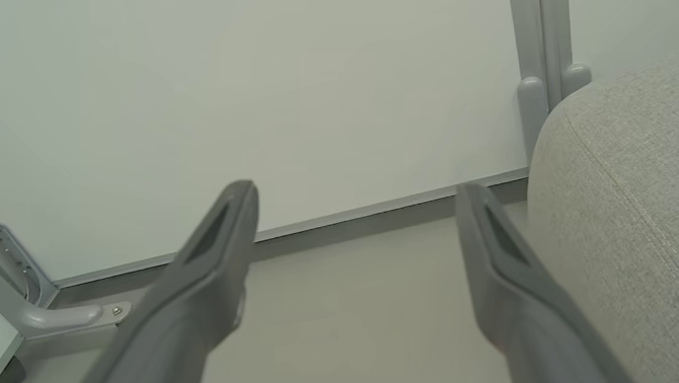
camera to the spot at [280, 167] distance pls
Round it. Reply in plain English. Answer: It's about 84 cm away.
Could you work out the distance between the spot at [563, 230] and the spot at [280, 167]? Round it. Reply in plain English. Answer: Approximately 51 cm.
Give me the depth of the spot at [88, 15]. Round it. Reply in plain English. Answer: Estimated at 71 cm.
Please report how much more distance separates the camera from the spot at [563, 230] than from the spot at [674, 350]. Round it. Reply in plain English. Answer: Looks like 14 cm.
How far is the spot at [406, 102] from where the picture was taken? Round it. Reply in plain English. Answer: Its depth is about 77 cm.
Where along the depth axis is the spot at [449, 61], counting from the camera? Round it. Reply in plain English. Answer: The spot at [449, 61] sits about 73 cm away.
Give me the range from the camera to the spot at [85, 16]. Round it. Reply in plain English. Answer: Maybe 71 cm.
Tell me the distance between the spot at [674, 350] and the spot at [88, 15]. Round it. Reply in plain English. Answer: Straight line: 78 cm.
